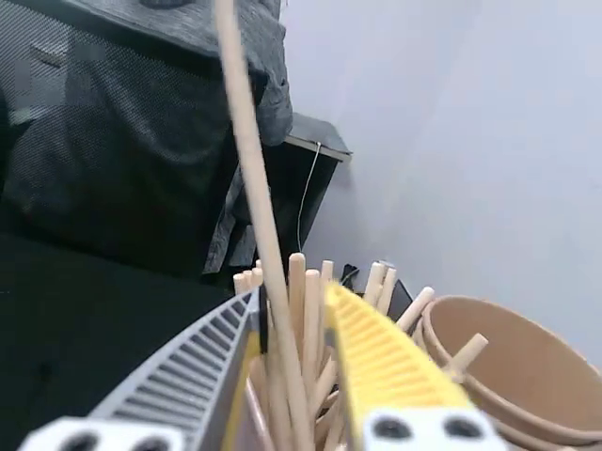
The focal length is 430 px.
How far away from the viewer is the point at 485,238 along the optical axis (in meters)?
1.117

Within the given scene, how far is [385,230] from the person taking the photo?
160.8 cm

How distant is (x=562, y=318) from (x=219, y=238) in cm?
72.7

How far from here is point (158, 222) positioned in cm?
76.1

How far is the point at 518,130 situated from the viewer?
1.100 metres

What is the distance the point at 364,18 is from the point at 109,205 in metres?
1.249

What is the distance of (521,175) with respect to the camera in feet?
3.458

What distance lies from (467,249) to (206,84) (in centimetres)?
85.5

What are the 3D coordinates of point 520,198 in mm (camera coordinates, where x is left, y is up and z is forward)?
(-557, 52, 1040)

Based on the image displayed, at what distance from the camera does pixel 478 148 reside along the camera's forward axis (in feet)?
4.031

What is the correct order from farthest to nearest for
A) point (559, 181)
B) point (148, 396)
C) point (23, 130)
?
point (559, 181), point (23, 130), point (148, 396)

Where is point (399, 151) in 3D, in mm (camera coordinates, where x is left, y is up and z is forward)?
(-411, 260, 1621)

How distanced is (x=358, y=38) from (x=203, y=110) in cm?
112.7

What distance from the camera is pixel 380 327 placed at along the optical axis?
0.107 meters

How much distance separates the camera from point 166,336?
0.384 meters

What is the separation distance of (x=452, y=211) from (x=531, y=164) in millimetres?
277

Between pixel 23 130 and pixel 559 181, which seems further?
pixel 559 181

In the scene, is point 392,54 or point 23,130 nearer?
point 23,130

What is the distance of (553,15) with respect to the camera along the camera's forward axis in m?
1.071

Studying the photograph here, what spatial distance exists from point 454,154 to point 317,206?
1.825 ft

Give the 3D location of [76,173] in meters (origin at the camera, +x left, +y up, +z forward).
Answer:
(0.353, 0.078, 0.708)

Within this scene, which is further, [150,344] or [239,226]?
[239,226]

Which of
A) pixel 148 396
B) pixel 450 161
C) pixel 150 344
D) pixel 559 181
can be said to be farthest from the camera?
pixel 450 161
